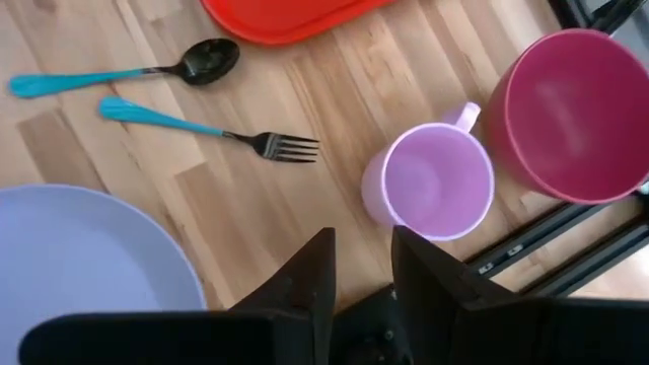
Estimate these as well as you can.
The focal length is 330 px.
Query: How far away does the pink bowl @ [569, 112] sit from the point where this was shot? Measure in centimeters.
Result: That's 33.3 cm.
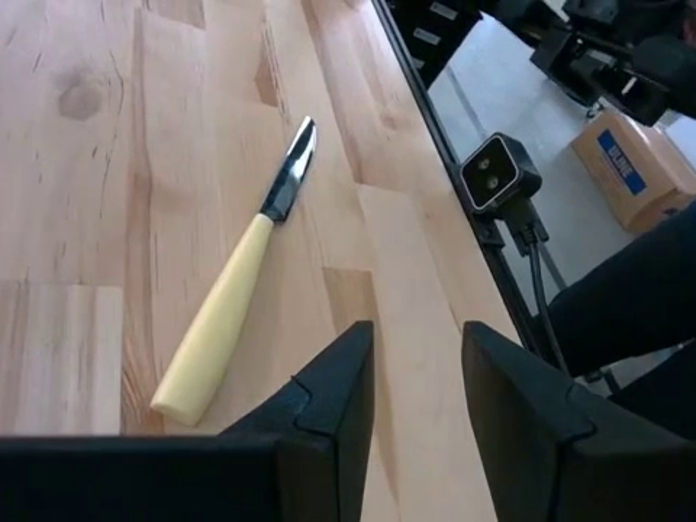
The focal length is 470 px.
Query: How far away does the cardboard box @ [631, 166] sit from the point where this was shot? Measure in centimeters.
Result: That's 239.9 cm.
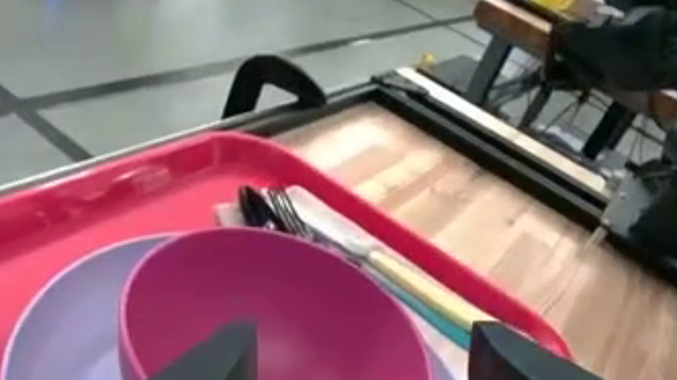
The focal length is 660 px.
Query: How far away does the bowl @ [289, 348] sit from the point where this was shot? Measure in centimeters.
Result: That's 35.6 cm.
